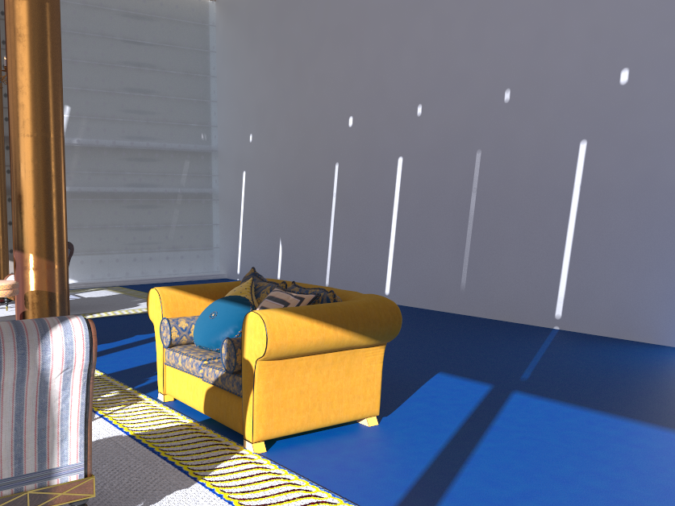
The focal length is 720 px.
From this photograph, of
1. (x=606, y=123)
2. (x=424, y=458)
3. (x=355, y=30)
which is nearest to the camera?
(x=424, y=458)

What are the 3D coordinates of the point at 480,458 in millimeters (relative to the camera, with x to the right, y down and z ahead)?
(799, 1153, 3995)

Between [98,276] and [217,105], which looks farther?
[217,105]

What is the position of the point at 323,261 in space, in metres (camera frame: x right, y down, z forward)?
(-0.23, 0.14, 11.91)

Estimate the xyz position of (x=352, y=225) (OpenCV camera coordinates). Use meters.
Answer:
(0.23, -0.44, 11.26)

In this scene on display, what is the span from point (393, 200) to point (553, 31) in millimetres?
3314

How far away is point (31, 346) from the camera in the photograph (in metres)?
2.63

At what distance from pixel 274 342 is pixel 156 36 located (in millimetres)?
11378

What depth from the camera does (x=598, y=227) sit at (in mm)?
7782

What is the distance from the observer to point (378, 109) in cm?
1063

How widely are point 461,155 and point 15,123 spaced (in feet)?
17.5

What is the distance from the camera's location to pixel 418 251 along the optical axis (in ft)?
33.1

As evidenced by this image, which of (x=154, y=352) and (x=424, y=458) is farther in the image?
(x=154, y=352)

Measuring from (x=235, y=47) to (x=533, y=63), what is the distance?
7247 mm

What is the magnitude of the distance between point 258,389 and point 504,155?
5680mm

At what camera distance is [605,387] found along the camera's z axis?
18.3ft

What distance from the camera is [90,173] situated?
13185 millimetres

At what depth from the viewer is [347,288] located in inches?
450

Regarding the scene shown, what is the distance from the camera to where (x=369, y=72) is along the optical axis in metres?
10.8

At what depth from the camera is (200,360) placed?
4.67m

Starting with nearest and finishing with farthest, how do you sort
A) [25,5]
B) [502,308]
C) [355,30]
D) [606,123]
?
[25,5] < [606,123] < [502,308] < [355,30]

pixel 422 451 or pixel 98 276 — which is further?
pixel 98 276

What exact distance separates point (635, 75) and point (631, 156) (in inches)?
32.7
